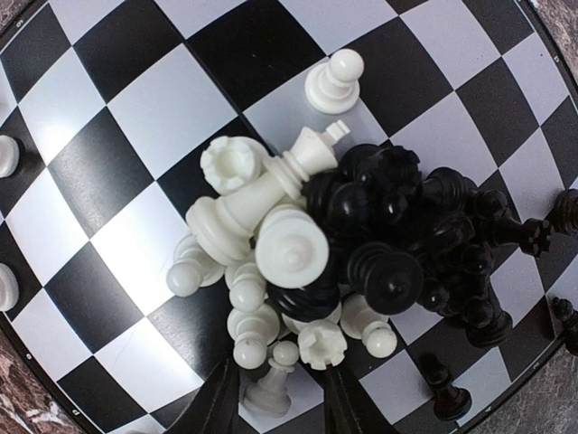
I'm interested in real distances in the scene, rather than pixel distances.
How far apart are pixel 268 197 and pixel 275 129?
0.025m

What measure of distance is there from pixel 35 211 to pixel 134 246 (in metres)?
0.044

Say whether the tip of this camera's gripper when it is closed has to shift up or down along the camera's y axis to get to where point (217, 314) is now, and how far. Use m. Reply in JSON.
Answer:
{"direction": "up", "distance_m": 0.022}

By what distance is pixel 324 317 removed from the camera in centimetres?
7.3

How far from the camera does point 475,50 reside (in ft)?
0.282

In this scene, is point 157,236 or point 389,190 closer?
point 389,190

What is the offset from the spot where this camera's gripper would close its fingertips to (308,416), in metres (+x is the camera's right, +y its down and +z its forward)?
(0.010, 0.022, 0.005)

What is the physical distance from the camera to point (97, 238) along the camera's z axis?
8.9 cm

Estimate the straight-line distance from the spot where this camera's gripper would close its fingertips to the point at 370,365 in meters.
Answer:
0.031

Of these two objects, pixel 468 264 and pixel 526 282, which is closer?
pixel 468 264

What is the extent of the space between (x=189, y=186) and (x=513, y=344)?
0.468ft

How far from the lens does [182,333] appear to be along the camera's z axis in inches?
3.68

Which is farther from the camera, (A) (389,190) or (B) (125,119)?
(B) (125,119)

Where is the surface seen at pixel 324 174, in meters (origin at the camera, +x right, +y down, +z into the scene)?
(0.011, -0.011, 0.075)

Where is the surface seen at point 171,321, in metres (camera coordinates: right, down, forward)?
(-0.036, 0.034, 0.093)

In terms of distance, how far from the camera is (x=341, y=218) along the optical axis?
0.066 m

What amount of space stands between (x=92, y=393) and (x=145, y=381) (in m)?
0.030

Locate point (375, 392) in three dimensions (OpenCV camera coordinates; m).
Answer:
(0.035, 0.065, 0.098)

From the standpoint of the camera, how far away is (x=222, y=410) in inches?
2.87

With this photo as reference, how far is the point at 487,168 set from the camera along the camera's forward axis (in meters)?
0.091

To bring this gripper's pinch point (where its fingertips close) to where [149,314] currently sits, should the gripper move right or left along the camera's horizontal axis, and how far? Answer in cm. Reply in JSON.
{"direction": "left", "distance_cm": 4.4}

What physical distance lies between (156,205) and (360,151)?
62 millimetres

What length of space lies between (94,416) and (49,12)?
0.551 feet

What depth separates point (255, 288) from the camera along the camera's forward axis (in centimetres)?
7.1

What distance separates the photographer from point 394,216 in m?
0.069
